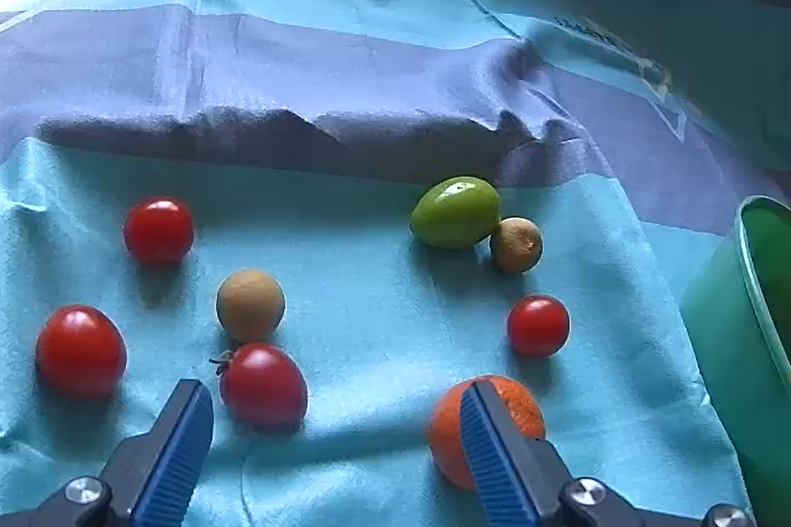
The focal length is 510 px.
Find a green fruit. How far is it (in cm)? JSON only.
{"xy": [458, 211], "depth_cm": 22.8}
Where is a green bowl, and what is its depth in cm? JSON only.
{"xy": [750, 308], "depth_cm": 16.9}
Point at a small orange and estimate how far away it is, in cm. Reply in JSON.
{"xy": [445, 425], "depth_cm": 16.5}
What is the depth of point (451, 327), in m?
0.220
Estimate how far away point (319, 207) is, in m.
0.233
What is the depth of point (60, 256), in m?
0.174
